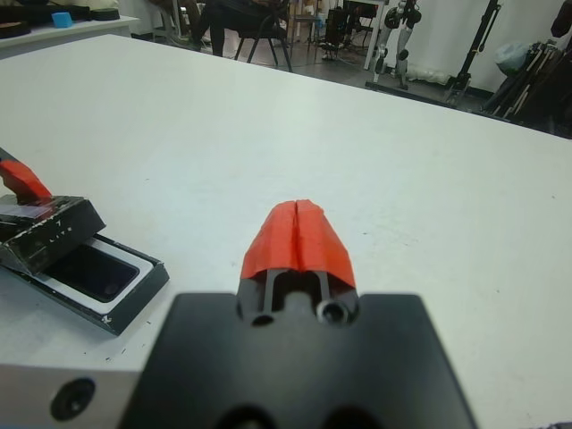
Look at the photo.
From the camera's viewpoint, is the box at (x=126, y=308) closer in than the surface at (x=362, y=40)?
yes
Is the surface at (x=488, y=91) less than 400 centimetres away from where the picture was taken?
yes
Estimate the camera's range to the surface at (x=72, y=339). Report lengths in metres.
0.166 metres
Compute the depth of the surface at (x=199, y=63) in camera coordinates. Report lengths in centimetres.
61.6 centimetres
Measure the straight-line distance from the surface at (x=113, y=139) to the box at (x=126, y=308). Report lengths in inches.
10.7 inches
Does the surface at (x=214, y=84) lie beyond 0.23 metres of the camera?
yes
